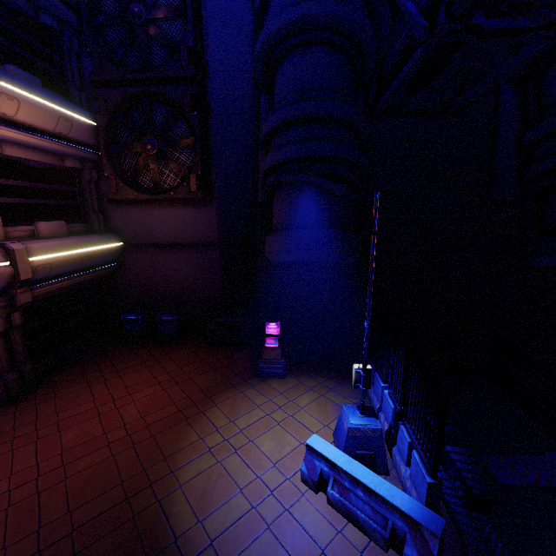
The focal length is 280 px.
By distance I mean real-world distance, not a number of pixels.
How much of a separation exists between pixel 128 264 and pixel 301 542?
12006 mm

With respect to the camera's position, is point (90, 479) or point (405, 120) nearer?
point (90, 479)

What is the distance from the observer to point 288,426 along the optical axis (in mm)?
7262

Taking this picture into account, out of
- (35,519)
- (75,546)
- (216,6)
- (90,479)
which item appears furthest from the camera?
(216,6)

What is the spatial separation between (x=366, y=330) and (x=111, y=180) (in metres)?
11.1

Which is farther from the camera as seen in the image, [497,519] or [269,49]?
[269,49]

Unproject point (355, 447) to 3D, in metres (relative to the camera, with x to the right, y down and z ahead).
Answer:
(1.65, 3.61, 5.91)

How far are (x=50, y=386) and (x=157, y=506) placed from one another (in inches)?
252

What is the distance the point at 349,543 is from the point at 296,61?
33.5 ft

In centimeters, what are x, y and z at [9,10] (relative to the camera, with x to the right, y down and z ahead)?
(-843, -837, 871)

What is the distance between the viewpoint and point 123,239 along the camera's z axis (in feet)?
41.1

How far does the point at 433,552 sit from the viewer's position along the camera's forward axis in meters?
4.08

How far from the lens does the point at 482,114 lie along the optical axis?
339 inches

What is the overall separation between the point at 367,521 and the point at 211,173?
38.5 feet

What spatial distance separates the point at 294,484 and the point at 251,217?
1056 centimetres

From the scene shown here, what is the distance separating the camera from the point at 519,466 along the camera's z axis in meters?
6.18

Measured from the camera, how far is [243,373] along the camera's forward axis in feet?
31.8

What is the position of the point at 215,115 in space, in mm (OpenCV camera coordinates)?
(-2508, -6543, 11227)

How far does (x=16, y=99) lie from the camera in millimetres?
7754

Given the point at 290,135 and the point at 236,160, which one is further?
the point at 236,160

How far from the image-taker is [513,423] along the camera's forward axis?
24.5 ft

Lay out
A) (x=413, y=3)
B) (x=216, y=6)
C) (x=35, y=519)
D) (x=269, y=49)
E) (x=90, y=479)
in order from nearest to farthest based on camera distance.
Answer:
1. (x=35, y=519)
2. (x=90, y=479)
3. (x=269, y=49)
4. (x=413, y=3)
5. (x=216, y=6)

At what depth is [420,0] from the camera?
8289 mm
